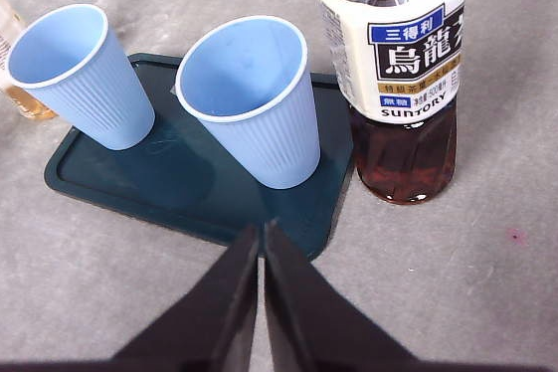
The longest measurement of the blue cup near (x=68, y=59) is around 12 cm.
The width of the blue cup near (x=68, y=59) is 7 cm.
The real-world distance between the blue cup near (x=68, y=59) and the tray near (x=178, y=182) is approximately 14 cm.
